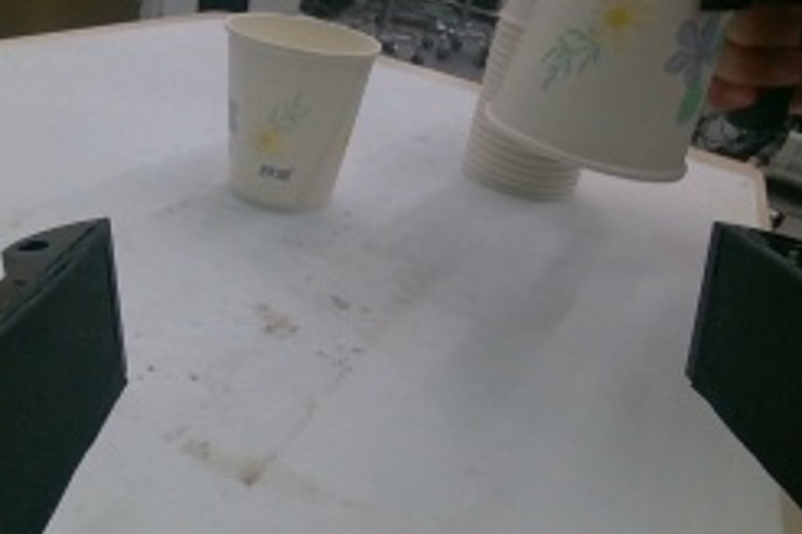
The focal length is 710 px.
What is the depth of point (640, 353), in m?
0.29
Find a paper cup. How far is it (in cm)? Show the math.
Location: (604, 86)
Opposite edges: (540, 0), (719, 51)
Span in the image = sqrt((719 - 540)**2 + (51 - 0)**2) = 186 px
True span ~ 5.6 cm
Depth = focal length * true span / span in the image = 710 * 5.6 / 186 = 21.4 cm
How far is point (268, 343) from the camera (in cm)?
25.2
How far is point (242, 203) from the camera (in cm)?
34.6
